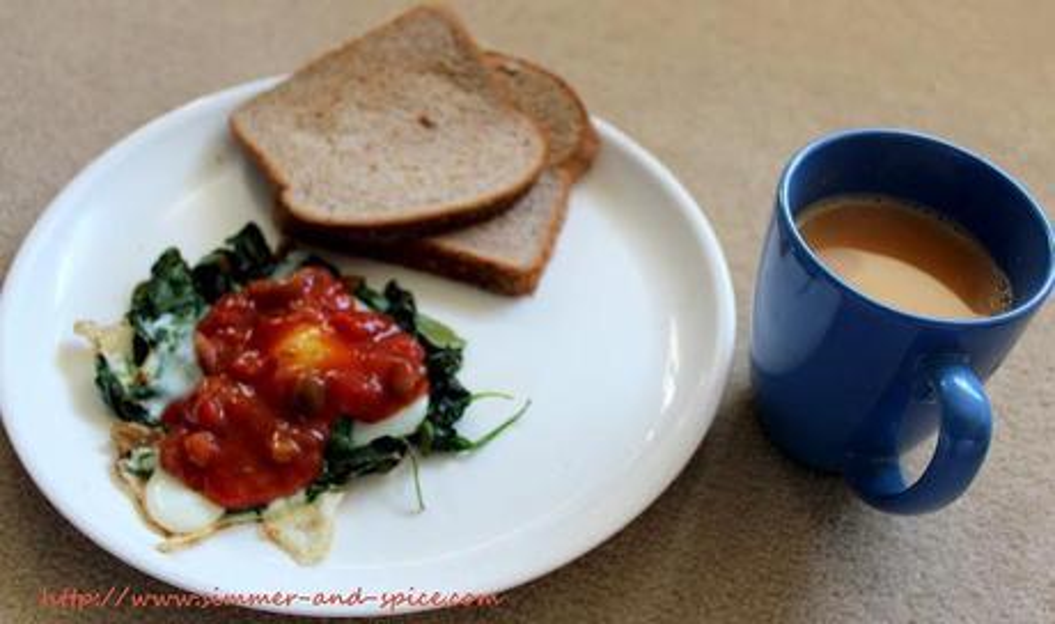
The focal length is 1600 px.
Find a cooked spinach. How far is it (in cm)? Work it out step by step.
Position in the image: (230, 274)
Endpoints: (129, 315), (519, 416)
Size in the image = sqrt((519 - 129)^2 + (416 - 315)^2) = 403 px
Physical size: about 13.5 cm
Distance = focal length * physical size / size in the image = 1600 * 13.5 / 403 = 53.6 cm
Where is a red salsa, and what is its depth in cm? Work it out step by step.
Position in the image: (283, 386)
Endpoints: (173, 473), (384, 315)
Size in the image = sqrt((384 - 173)^2 + (473 - 315)^2) = 264 px
Physical size: about 8.4 cm
Distance = focal length * physical size / size in the image = 1600 * 8.4 / 264 = 50.9 cm
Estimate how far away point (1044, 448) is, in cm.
55.1
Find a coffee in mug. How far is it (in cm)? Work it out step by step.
Position in the image: (904, 255)
Endpoints: (801, 214), (1010, 301)
Size in the image = sqrt((1010 - 801)^2 + (301 - 214)^2) = 226 px
Physical size: about 7.3 cm
Distance = focal length * physical size / size in the image = 1600 * 7.3 / 226 = 51.7 cm
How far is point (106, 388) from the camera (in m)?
0.511
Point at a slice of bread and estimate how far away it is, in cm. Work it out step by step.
Position in the image: (533, 214)
Endpoints: (466, 281), (572, 90)
Size in the image = sqrt((572 - 466)^2 + (281 - 90)^2) = 218 px
Physical size: about 8.1 cm
Distance = focal length * physical size / size in the image = 1600 * 8.1 / 218 = 59.4 cm
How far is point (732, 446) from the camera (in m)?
0.539
